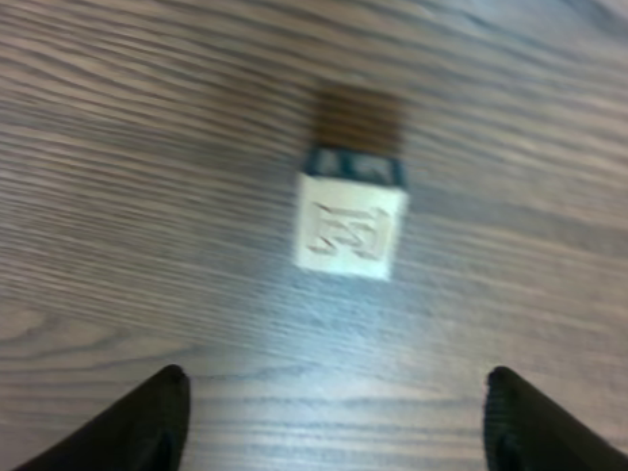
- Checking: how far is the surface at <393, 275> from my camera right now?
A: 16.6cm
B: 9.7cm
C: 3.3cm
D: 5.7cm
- A
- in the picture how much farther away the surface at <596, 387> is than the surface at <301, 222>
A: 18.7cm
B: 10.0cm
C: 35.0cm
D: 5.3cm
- D
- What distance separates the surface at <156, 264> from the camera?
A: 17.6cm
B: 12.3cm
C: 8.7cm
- A
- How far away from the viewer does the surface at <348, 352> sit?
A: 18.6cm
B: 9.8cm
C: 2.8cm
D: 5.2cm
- A
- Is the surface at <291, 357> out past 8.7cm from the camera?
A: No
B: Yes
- B
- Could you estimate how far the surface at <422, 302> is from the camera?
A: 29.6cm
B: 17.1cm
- B
